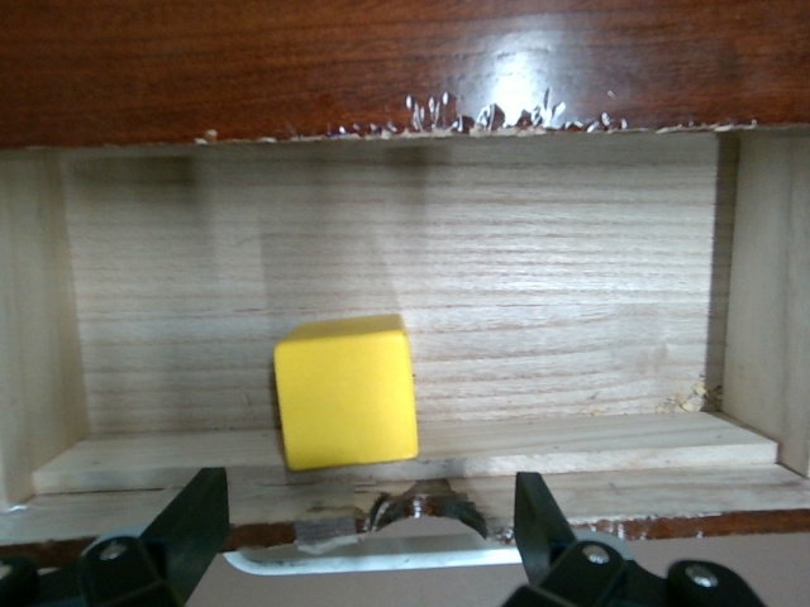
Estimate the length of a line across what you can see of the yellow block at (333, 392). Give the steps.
Real span ~ 5.0 cm
Opposite edges: (279, 398), (412, 385)
Span in pixels = sqrt((412 - 279)**2 + (398 - 385)**2) = 134 px
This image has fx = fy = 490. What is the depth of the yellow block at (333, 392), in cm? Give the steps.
Distance from the camera = focal length * real span / span in pixels = 490 * 5.0 / 134 = 18.3 cm
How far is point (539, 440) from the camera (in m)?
0.206
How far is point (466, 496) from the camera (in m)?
0.182
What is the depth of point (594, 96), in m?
0.136
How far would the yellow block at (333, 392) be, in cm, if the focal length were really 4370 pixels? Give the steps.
Distance from the camera = focal length * real span / span in pixels = 4370 * 5.0 / 134 = 163.1 cm
